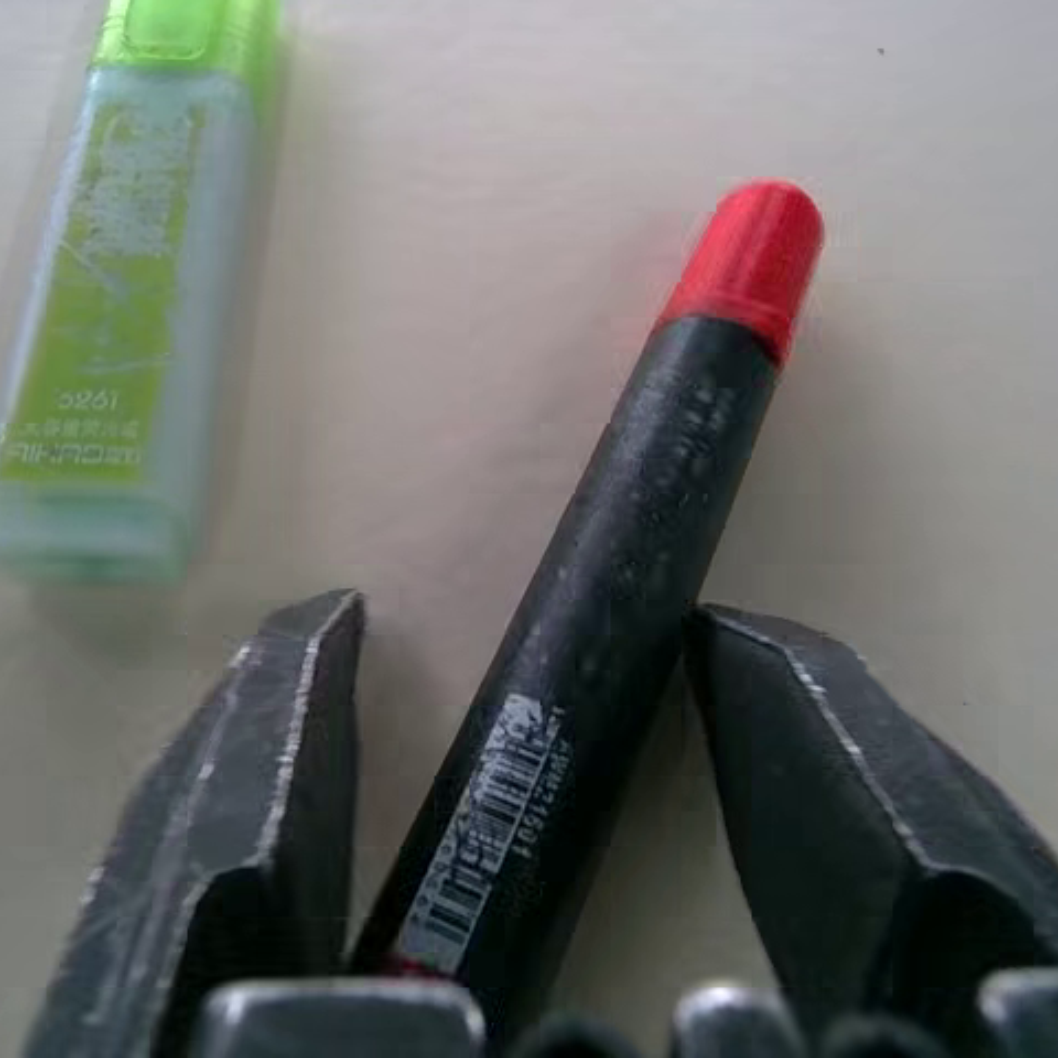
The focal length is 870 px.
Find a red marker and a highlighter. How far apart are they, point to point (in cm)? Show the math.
Red marker: at (646, 530), depth ≈ 9.3 cm
Highlighter: at (128, 331), depth ≈ 10.7 cm
Offset across the image ≈ 6.6 cm
Depth offset = 10.7 - 9.3 = 1.4 cm
Straight-line distance = √(offset across the image² + depth offset²) = √(6.6² + 1.4²) = 6.7 cm
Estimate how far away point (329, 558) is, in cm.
11.0
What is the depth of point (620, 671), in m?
0.087
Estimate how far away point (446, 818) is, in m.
0.081
